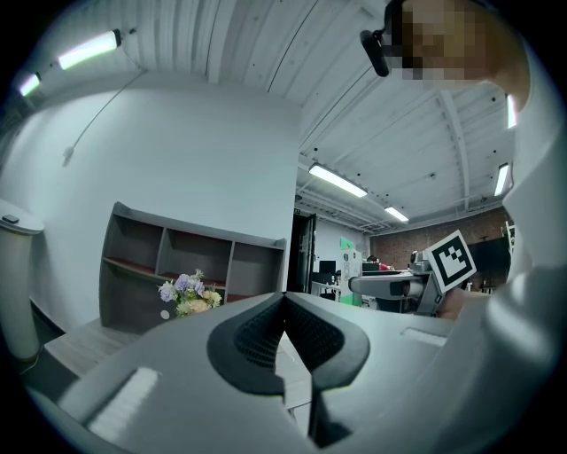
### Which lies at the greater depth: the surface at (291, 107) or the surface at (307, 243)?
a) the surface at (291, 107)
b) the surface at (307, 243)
b)

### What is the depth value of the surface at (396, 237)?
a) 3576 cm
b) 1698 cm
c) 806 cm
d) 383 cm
d)

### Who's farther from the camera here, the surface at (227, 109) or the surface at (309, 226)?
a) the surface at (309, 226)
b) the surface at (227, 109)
a)

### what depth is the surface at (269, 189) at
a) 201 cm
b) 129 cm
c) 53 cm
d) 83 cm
d)

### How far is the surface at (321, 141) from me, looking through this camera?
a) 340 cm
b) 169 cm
b)

